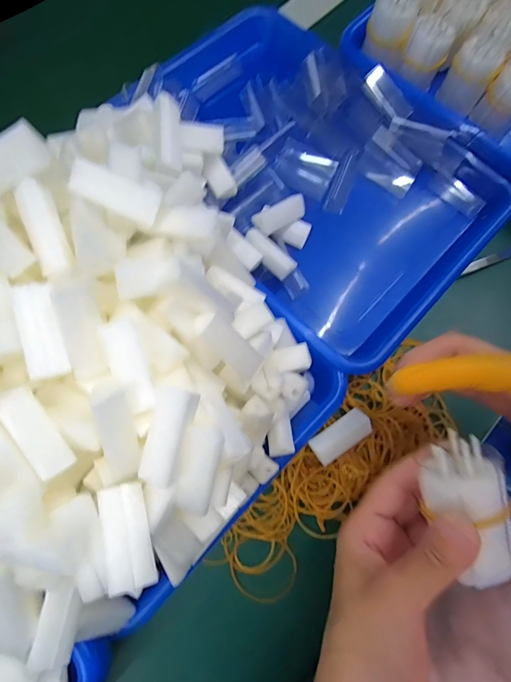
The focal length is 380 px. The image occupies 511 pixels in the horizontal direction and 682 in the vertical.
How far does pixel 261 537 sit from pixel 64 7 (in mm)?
795

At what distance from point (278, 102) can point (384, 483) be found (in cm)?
35.9

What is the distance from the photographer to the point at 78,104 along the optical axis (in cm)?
67.7

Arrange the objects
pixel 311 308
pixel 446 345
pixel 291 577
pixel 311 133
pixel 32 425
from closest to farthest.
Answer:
pixel 32 425, pixel 446 345, pixel 291 577, pixel 311 308, pixel 311 133

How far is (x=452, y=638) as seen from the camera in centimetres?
22.2

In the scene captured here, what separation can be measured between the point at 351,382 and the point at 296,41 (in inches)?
13.94

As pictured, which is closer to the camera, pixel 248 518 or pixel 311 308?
pixel 248 518

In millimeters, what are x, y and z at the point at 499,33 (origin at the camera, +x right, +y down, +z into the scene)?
(216, -271, 345)

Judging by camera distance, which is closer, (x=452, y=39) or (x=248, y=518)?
(x=248, y=518)

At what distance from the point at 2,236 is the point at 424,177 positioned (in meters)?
0.361

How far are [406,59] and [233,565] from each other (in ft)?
1.524

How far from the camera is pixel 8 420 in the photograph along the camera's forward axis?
0.171m

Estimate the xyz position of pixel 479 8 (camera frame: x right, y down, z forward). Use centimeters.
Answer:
(20.2, -29.9, 35.3)

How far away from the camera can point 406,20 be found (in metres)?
0.351

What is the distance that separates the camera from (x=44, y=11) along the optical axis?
0.591 meters

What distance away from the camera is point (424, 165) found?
371mm

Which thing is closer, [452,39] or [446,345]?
[446,345]

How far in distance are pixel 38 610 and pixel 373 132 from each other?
43.8 cm

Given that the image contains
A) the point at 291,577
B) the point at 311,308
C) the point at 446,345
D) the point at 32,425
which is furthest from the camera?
the point at 311,308

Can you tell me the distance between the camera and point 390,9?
1.150 ft

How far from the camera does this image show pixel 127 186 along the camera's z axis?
0.201m

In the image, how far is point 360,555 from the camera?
21.4 cm

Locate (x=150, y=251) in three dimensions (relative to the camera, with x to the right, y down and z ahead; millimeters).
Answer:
(-60, -51, 220)
